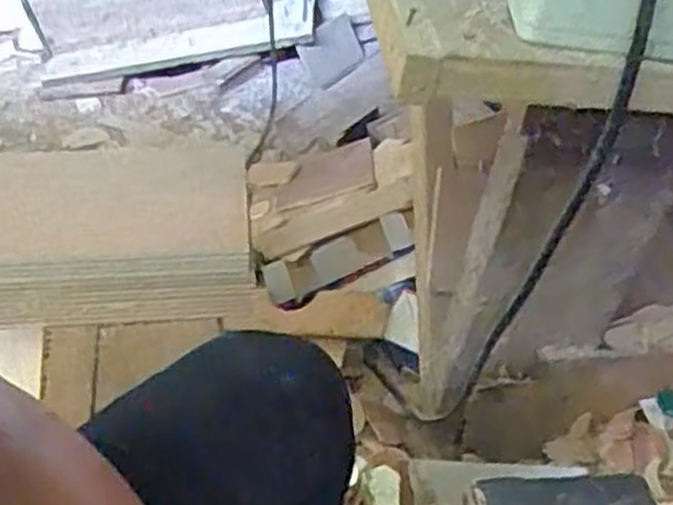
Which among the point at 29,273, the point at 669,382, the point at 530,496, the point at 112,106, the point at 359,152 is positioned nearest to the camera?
the point at 530,496

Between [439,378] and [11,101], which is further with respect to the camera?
[11,101]

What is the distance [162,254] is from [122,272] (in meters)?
0.03

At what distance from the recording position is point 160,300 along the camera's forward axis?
0.63 m

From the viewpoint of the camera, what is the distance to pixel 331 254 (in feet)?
3.42

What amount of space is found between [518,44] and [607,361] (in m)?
0.41

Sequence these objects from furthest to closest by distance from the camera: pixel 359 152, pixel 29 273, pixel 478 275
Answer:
pixel 359 152
pixel 478 275
pixel 29 273

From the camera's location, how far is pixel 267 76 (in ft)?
4.71

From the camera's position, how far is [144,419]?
406 millimetres

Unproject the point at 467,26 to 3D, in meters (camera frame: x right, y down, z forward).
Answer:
(0.067, -0.115, 0.427)

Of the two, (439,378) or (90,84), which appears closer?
(439,378)

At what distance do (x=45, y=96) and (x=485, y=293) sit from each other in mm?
1055

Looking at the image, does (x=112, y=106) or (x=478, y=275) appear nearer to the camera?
(x=478, y=275)

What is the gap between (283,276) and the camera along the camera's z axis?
1.01m

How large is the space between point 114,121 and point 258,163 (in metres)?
0.28

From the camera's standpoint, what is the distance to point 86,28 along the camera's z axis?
1.50 meters

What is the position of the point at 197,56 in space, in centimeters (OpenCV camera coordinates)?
(-24.6, -34.8, 146.5)

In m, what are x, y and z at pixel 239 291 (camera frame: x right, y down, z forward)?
(-0.075, 0.030, 0.632)

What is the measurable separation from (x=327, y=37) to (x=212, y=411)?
3.640 ft

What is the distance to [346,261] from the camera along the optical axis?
40.93 inches

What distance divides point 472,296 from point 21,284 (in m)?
0.36

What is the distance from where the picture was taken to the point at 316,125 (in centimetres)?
130.9

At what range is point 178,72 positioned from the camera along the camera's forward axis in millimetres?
1472
